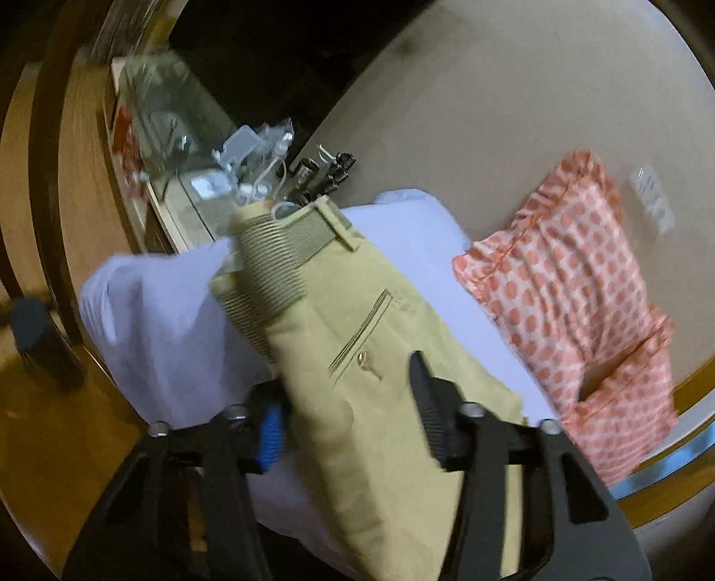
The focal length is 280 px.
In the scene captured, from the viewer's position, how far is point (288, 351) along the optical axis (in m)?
0.09

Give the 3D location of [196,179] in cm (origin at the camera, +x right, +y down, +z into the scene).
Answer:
(-36.7, -25.9, 51.3)

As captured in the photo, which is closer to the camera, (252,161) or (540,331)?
(540,331)

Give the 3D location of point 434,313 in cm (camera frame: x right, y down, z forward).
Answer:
(7.5, 2.0, 26.1)

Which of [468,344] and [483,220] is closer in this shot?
[468,344]

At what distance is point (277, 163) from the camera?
0.54 meters

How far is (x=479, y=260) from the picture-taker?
0.47 metres

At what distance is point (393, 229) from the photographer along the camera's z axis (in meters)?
0.34

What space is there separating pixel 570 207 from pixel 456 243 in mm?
268

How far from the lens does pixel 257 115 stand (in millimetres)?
560

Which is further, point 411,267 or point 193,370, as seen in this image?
point 411,267

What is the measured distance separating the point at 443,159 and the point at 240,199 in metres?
0.47

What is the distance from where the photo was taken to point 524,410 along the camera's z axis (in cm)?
35.1

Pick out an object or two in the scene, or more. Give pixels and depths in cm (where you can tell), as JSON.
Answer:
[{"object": "cluttered glass-topped table", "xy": [215, 170]}, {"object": "zipped back pocket", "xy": [362, 331], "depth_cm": 18.3}, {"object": "pink polka-dot pillow", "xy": [581, 286], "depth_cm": 41.7}, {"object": "lavender bed sheet", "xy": [170, 313], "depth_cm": 13.3}]

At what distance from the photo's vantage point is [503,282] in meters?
0.43

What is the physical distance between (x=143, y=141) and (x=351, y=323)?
0.84 m

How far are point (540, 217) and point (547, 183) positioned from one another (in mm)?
100

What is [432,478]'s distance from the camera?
15.0 centimetres
